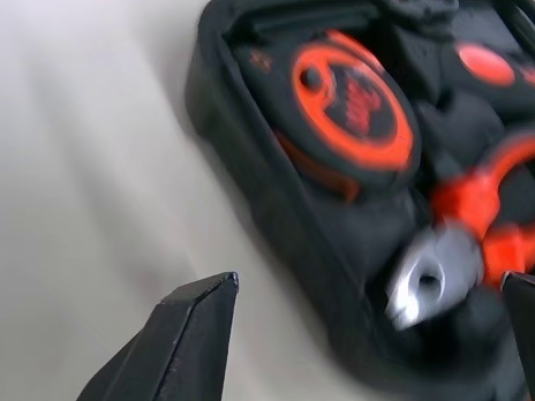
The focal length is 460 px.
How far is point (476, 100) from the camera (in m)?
0.189
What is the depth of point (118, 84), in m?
0.140
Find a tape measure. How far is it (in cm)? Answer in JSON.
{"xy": [340, 119], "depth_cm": 14.0}
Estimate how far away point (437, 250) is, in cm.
14.3
